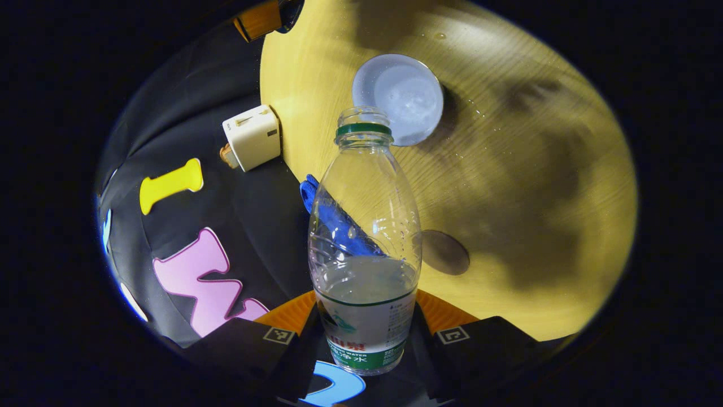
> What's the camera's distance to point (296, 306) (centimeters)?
Point (296, 306) sits about 9 centimeters away.
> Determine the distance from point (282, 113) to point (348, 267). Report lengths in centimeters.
That's roughly 47 centimeters.
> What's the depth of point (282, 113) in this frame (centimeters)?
37 centimeters or so.
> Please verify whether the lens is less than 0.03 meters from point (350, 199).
no
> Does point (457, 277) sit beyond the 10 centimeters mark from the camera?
yes
